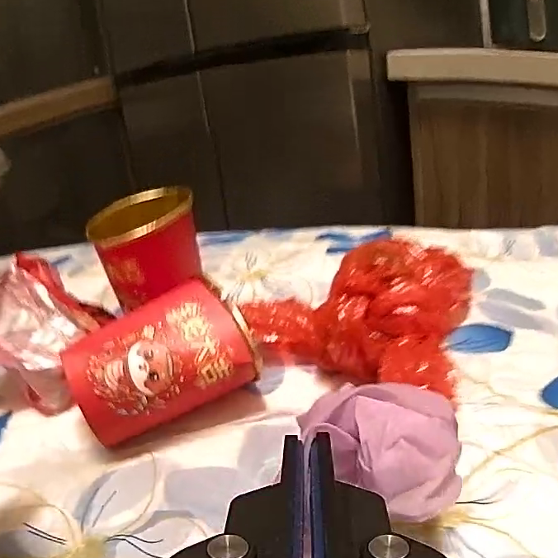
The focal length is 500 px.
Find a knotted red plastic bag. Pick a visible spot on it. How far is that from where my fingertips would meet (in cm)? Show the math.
Where the fingertips would meet: at (308, 464), depth ≈ 12.9 cm
Knotted red plastic bag: at (386, 317), depth ≈ 22.4 cm
Forward = object depth - fingertip depth = 22.4 - 12.9 = 9.5 cm
Right of the fingertips ≈ 3.6 cm
Down from the fingertips ≈ -4.0 cm
Total distance = √(forward² + right² + down²) = √(9.5² + 3.6² + (-4.0)²) = 10.9 cm
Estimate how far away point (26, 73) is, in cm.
104.7
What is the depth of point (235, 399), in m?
0.252
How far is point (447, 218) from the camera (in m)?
0.912
